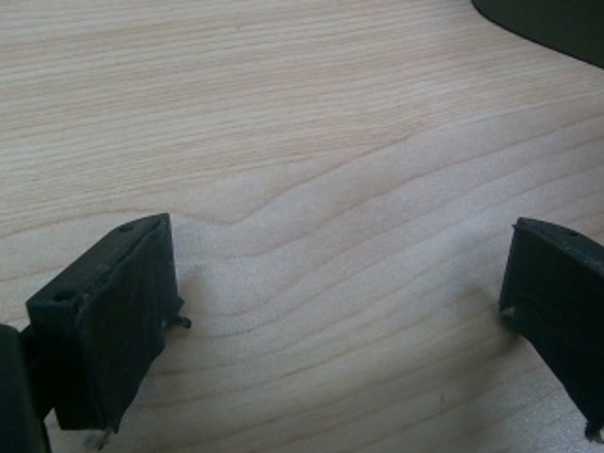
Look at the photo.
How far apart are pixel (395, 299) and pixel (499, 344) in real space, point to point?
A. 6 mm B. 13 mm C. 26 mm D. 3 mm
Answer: C. 26 mm
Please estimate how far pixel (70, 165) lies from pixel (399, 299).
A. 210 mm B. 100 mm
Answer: B. 100 mm
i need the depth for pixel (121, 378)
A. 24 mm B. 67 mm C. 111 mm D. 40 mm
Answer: B. 67 mm
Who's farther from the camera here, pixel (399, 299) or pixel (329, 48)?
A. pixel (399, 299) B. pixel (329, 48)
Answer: B. pixel (329, 48)
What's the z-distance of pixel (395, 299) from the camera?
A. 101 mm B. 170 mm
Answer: A. 101 mm
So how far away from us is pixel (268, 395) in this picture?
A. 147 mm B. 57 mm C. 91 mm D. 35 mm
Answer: C. 91 mm
